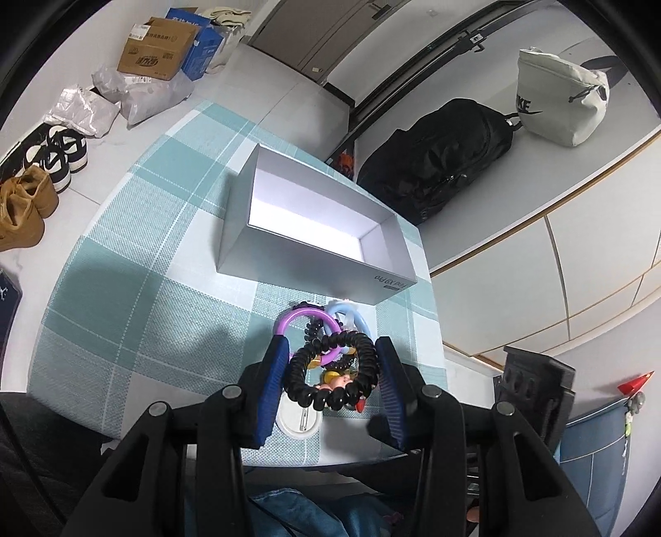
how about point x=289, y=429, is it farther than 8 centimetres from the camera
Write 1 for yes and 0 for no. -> 1
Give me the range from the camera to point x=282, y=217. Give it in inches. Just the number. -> 10.1
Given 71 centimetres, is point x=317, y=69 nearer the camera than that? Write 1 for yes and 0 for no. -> 0
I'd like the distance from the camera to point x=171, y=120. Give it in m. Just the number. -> 0.697
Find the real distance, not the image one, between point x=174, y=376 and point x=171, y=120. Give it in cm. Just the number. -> 102.8
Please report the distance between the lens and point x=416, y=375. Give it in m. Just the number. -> 0.085
